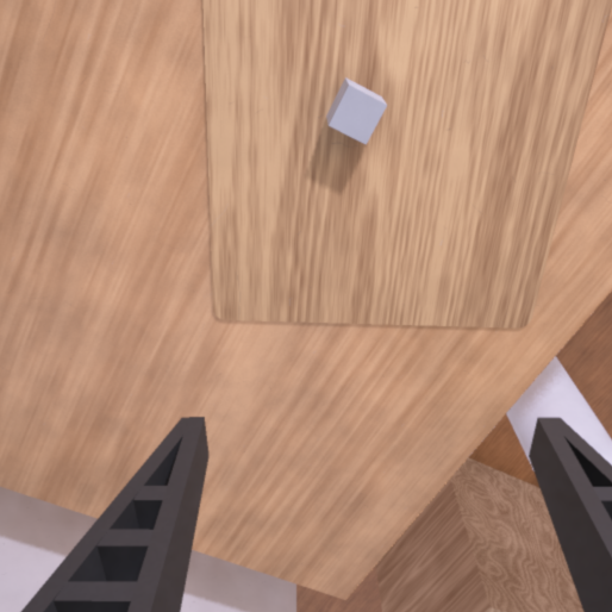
[request] Sideways, where's the surface at (181, 127) compared to the fingertips?
A. left: 9 cm
B. right: 9 cm
[reply] A
[request] If we only count the gripper's forward direction, how far is the cube from the fingertips?
A. 26 cm
B. 14 cm
C. 7 cm
[reply] A
[request] Along the gripper's axis, how far is the surface at (181, 127) ahead of the jaws?
A. 28 cm
B. 51 cm
[reply] A
